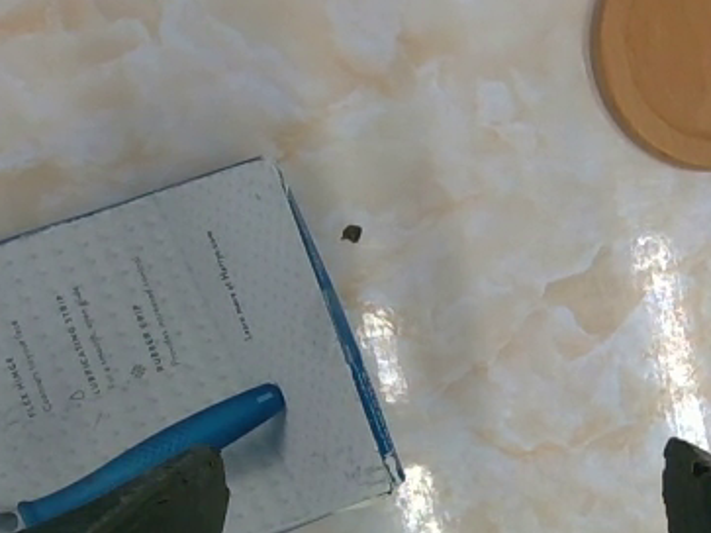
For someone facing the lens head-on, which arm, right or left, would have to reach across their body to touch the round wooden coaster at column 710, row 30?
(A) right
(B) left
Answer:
(A) right
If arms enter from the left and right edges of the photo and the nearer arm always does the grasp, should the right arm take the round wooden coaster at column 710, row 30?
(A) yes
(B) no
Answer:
(A) yes
